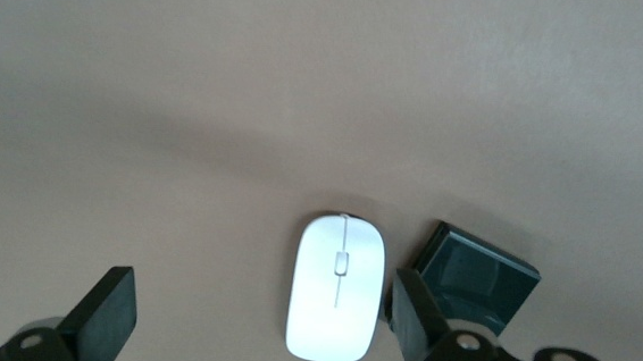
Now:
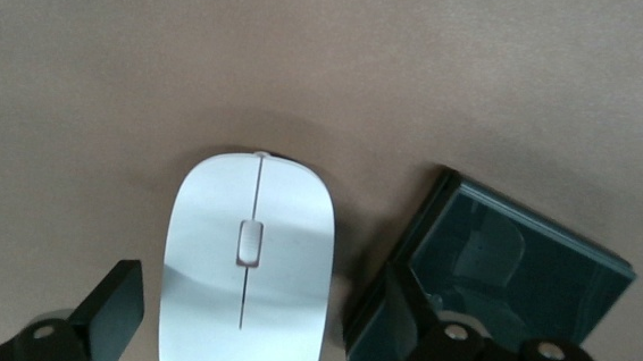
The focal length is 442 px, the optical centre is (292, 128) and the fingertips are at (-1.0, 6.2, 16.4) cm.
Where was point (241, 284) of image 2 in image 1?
[336, 285]
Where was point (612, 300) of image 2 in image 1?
[528, 293]
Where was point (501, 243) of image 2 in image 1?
[470, 264]
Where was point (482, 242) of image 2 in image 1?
[460, 265]
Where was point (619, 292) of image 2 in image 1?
[532, 288]
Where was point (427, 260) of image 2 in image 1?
[431, 273]
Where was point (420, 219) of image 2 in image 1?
[427, 251]
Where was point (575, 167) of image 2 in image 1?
[511, 220]
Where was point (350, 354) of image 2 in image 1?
[390, 324]
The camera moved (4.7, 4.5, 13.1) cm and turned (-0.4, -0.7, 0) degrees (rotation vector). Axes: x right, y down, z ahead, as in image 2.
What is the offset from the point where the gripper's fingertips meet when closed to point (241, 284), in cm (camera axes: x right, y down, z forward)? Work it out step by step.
Same point in image 1: (336, 285)
Lens distortion: small
Corrected for the turn = (336, 285) rotated by (0.4, 0.7, 0) degrees = (341, 282)
Shift in x = 341 - 241 = 100 px
Pixels from centre = 341 - 292 = 49 px
Depth = (focal length * move right - pixels from centre * move ahead) / shift = (442 * 4.7 - 49 * 13.1) / 100 = (2077.4 - 641.9) / 100 = 1435.5 / 100 = 14.4 cm
Right of the camera = (x - centre x) * depth / focal length = (241 - 292) * 14.4 / 442 = -1.7 cm
Down from the camera = (y - centre y) * depth / focal length = (284 - 128) * 14.4 / 442 = 5.1 cm
Offset = (right, down, depth) - fingertips = (-1.7, 5.1, 14.4) - (-1.0, 6.2, 16.4) = (-0.7, -1.1, -2.0) cm
Would closing now pinch that exact spot? maybe
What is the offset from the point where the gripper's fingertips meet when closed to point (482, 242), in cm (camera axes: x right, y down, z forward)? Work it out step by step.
Same point in image 1: (460, 265)
Lens distortion: small, but the point shifts too little to triangulate reliably
Depth by eye ~ 14.6 cm
Right of the camera = (x - centre x) * depth / focal length = (482 - 292) * 14.6 / 442 = 6.3 cm
Down from the camera = (y - centre y) * depth / focal length = (242 - 128) * 14.6 / 442 = 3.8 cm
Offset = (right, down, depth) - fingertips = (6.3, 3.8, 14.6) - (-1.0, 6.2, 16.4) = (7.3, -2.4, -1.8) cm
Would closing now pinch that exact spot? no
